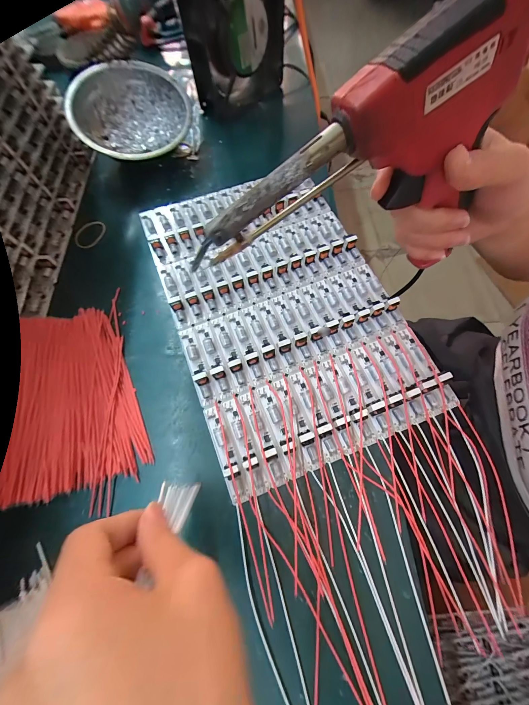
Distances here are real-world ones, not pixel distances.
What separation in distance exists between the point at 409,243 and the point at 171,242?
0.220 meters

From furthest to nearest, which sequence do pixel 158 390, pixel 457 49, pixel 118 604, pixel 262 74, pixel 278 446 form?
1. pixel 262 74
2. pixel 158 390
3. pixel 278 446
4. pixel 457 49
5. pixel 118 604

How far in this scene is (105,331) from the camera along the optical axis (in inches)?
9.57

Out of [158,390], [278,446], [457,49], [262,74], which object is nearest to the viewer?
[457,49]

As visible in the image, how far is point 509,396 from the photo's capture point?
234 millimetres

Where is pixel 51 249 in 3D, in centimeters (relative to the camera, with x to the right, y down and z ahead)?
(-22.3, -10.8, 27.8)

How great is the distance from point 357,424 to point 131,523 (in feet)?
0.527

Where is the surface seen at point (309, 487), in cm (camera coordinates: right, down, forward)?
(3.4, 10.0, 19.6)

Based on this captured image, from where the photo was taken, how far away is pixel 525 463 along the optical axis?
0.687 ft

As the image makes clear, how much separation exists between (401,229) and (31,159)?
371 millimetres

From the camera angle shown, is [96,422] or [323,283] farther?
[323,283]

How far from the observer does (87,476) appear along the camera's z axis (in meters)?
0.201

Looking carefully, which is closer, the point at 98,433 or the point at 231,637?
the point at 231,637

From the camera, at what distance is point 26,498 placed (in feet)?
0.610

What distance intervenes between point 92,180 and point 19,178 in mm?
81

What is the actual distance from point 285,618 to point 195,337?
213 mm

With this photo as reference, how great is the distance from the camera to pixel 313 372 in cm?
22.6

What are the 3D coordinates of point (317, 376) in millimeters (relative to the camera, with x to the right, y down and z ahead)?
(45, 21, 225)

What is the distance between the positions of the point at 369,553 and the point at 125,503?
0.179m

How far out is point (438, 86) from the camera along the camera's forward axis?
12.0 centimetres

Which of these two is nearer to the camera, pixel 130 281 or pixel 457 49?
pixel 457 49

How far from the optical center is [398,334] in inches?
9.23

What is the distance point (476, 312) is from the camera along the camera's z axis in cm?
102.9
